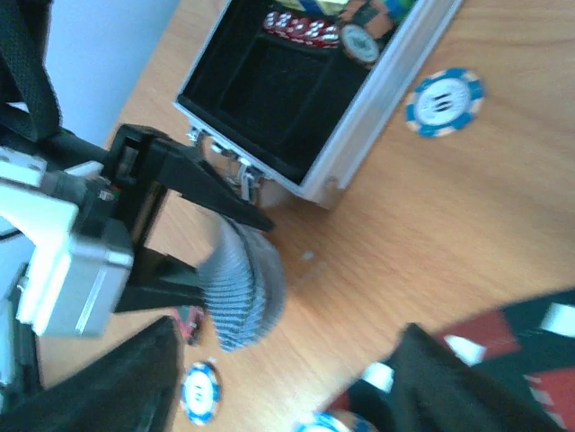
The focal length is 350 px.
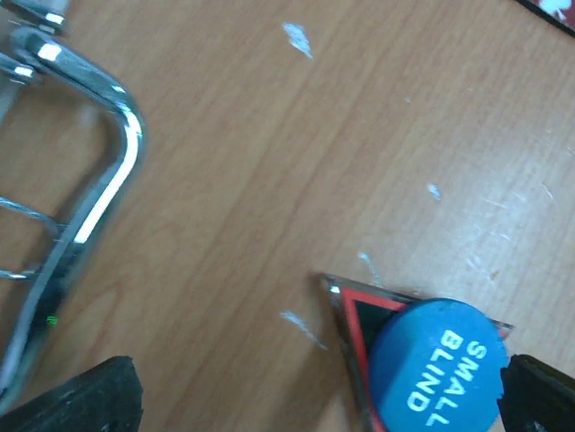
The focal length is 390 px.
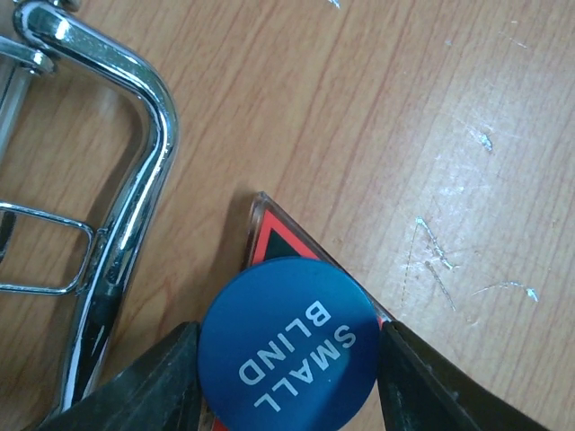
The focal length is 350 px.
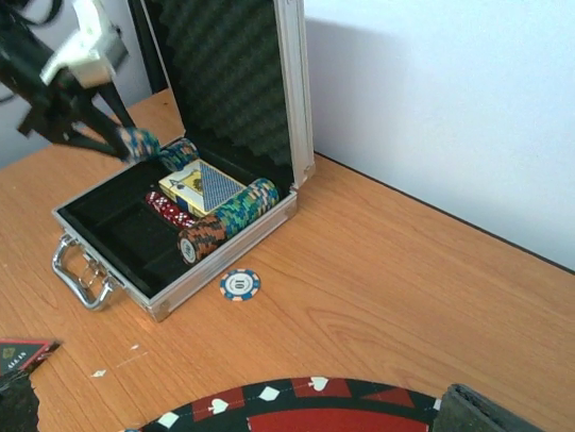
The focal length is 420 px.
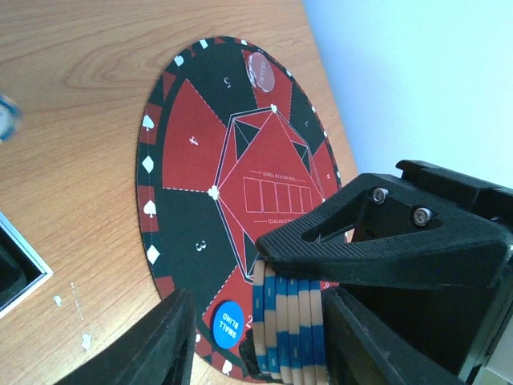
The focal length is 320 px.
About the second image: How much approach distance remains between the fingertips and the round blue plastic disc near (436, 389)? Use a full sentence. Depth-wise, along the approach, the round blue plastic disc near (436, 389) lies in front of the fingers by 1.9 cm.
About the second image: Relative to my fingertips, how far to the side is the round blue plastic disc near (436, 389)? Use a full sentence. Taken left-right from the claw, the round blue plastic disc near (436, 389) is located 3.7 cm to the right.
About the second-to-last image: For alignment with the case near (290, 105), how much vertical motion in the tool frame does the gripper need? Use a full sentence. From the hand camera's perspective, the case near (290, 105) is offset from the gripper centerline by 1.6 cm up.
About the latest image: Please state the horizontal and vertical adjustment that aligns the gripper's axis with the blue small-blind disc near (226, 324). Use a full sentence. The gripper is lined up with the blue small-blind disc near (226, 324) once it moves 3.3 cm to the left and 19.7 cm down.
